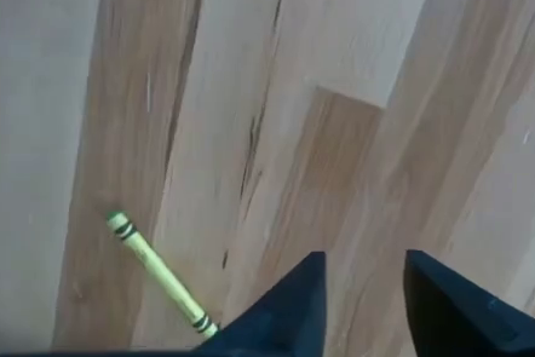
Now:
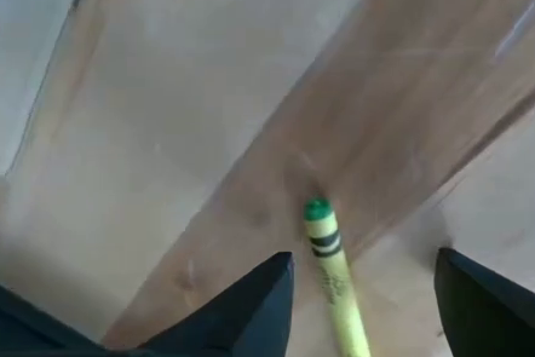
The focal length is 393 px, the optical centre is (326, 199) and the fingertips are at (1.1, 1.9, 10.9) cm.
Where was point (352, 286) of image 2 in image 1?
[154, 253]
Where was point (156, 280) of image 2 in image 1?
[61, 305]
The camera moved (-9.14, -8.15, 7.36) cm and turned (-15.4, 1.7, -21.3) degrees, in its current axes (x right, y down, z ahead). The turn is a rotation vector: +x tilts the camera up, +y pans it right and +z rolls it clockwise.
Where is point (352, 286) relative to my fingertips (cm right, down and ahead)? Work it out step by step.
Same point in image 1: (154, 253)
Lens distortion: small
Corrected for the turn = (154, 253) rotated by (15.4, -1.7, 21.3) degrees = (148, 78)
Disparity in y = 78 - 286 = -208 px
Pixels from centre = 78 - 199 = -121 px
Depth = (focal length × move down - pixels from centre × move ahead) / disparity = (393 × (-8.15) - (-121) × 7.36) / (-208) = (-3202.95 - (-890.56)) / (-208) = -2312.39 / (-208) = 11.1 cm
Right of the camera = (x - centre x) × depth / focal length = (352 - 326) × 11.1 / 393 = 0.7 cm
Down from the camera = (y - centre y) × depth / focal length = (286 - 199) × 11.1 / 393 = 2.5 cm
From the fingertips = (right, down, depth) - fingertips = (0.7, 2.5, 11.1) - (1.1, 1.9, 10.9) = (-0.4, 0.6, 0.2) cm
Between the fingers? yes
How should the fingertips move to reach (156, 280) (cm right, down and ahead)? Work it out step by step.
Same point in image 1: (61, 305)
Lens distortion: small
Corrected for the turn = (61, 305) rotated by (15.4, -1.7, 21.3) degrees = (43, 94)
Disparity in y = 94 - 280 = -186 px
Pixels from centre = 94 - 199 = -105 px
Depth = (focal length × move down - pixels from centre × move ahead) / disparity = (393 × (-8.15) - (-105) × 7.36) / (-186) = (-3202.95 - (-772.8)) / (-186) = -2430.15 / (-186) = 13.1 cm
Right of the camera = (x - centre x) × depth / focal length = (156 - 326) × 13.1 / 393 = -5.7 cm
Down from the camera = (y - centre y) × depth / focal length = (280 - 199) × 13.1 / 393 = 2.7 cm
From the fingertips = (right, down, depth) - fingertips = (-5.7, 2.7, 13.1) - (1.1, 1.9, 10.9) = (-6.8, 0.8, 2.2) cm
Between the fingers? no
